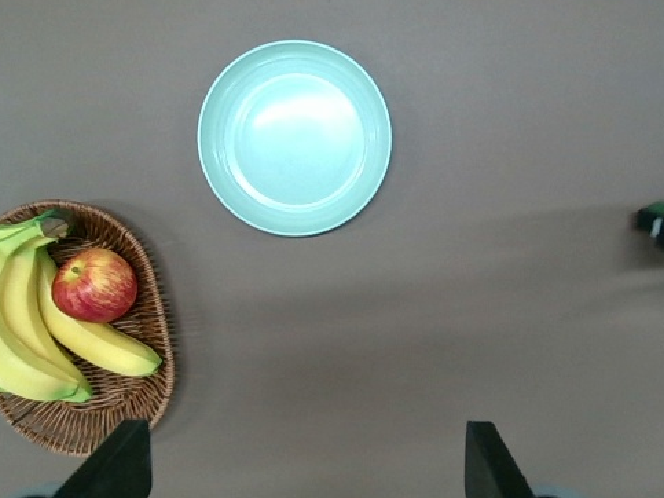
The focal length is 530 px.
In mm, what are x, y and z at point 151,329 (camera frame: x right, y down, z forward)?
(-195, 87, 585)

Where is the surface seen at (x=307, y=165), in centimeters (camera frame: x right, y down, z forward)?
(-2.6, -8.8, 56.2)

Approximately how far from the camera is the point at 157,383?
1.931ft

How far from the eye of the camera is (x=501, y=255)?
1.882 ft

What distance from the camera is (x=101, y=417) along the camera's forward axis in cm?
60.8

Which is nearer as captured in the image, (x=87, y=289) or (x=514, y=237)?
(x=87, y=289)

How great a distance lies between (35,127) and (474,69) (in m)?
0.47

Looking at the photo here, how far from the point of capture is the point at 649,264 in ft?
1.87

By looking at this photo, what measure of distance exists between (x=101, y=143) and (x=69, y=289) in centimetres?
16.0

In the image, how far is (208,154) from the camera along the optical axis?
548 mm

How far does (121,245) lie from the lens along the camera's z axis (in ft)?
1.86

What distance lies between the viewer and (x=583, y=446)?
0.60 meters

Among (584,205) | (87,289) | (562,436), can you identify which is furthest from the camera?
(562,436)

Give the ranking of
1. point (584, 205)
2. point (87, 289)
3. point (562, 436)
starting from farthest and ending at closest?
1. point (562, 436)
2. point (584, 205)
3. point (87, 289)

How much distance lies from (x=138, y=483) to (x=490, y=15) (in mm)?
541

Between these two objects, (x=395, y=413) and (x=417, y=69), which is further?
(x=395, y=413)

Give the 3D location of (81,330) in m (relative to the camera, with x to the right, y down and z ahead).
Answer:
(-0.257, 0.084, 0.554)

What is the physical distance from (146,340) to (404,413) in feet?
0.98

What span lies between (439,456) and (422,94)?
40.3 cm

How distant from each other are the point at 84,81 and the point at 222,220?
206 millimetres

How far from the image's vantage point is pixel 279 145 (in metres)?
0.56

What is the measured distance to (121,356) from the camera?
56.0 cm

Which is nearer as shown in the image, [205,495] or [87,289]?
[87,289]
